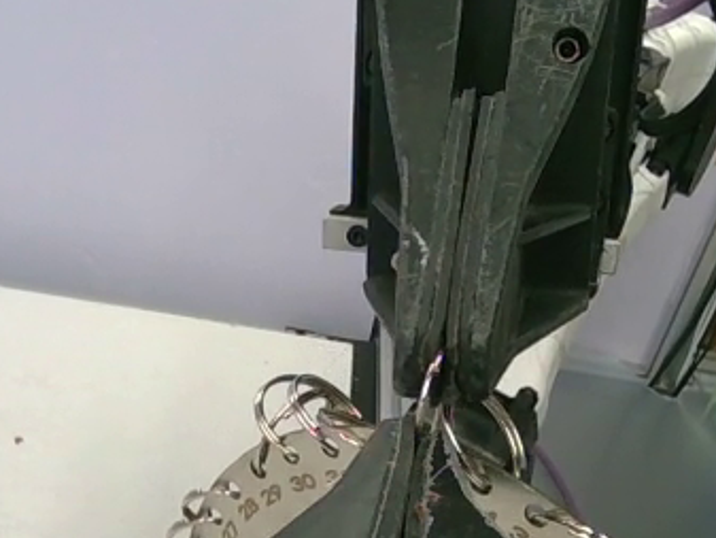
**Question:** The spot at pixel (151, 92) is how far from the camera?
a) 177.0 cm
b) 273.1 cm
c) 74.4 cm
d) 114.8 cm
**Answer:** c

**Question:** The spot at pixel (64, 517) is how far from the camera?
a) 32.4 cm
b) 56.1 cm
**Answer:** b

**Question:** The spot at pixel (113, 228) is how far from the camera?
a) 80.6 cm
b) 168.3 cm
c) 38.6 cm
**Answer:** a

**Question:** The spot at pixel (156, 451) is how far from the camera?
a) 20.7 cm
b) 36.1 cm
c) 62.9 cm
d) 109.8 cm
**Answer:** c

